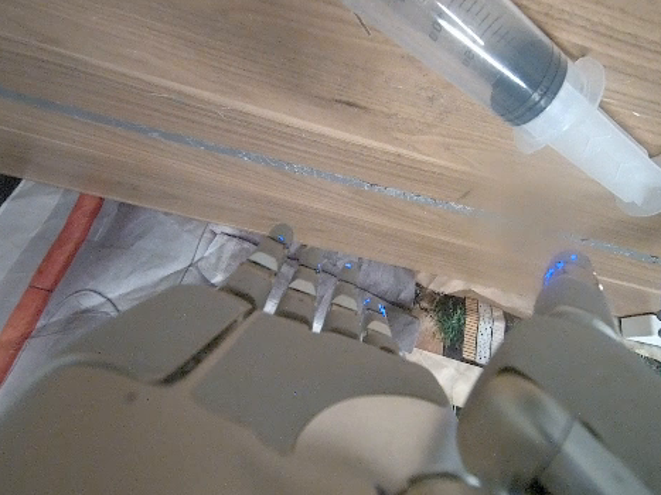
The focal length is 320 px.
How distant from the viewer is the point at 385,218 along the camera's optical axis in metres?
0.464

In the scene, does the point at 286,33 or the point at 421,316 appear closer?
the point at 286,33

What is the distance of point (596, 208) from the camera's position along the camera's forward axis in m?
0.328

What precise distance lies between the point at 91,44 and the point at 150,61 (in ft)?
0.154

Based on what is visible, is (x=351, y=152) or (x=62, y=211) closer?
(x=351, y=152)

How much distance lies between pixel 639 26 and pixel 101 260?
74.1 cm

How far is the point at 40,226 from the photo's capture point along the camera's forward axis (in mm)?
620

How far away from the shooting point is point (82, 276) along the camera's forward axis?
598 mm

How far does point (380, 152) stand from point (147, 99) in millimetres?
239

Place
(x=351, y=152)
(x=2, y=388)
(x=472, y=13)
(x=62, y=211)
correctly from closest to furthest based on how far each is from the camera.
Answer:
(x=472, y=13) < (x=351, y=152) < (x=2, y=388) < (x=62, y=211)

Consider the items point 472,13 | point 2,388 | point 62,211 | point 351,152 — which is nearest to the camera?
point 472,13

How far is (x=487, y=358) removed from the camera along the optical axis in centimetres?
57.7

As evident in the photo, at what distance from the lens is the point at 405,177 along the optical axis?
36.5 centimetres

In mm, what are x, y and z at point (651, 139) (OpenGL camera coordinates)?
(269, 84, -234)

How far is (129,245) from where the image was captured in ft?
2.036

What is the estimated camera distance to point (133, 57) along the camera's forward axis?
303 millimetres

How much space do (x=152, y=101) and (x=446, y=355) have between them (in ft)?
1.833

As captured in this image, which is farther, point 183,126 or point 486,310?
point 486,310

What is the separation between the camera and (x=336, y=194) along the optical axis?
433 mm

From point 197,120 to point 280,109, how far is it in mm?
105

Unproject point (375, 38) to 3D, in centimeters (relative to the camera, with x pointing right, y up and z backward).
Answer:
(3.4, 13.6, -22.6)

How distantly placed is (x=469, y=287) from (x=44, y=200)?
812mm

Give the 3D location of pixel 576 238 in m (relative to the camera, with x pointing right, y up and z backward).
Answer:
(0.336, 0.011, -0.391)
